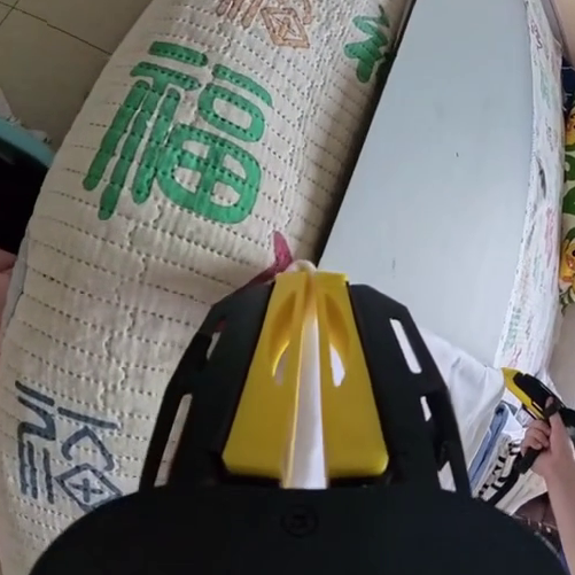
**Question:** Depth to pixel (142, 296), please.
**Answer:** 20.5 cm.

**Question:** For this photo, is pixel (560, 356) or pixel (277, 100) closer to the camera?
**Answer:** Pixel (277, 100).

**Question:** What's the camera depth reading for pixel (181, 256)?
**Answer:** 21.5 cm.

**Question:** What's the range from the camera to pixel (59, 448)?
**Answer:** 18.5 cm.

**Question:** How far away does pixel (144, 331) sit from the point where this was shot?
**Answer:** 20.7 cm.

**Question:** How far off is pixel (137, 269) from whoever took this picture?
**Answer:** 20.1 cm.

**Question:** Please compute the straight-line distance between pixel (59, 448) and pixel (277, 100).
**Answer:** 31.9 cm.

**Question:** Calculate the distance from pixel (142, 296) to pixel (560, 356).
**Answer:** 268.8 cm.

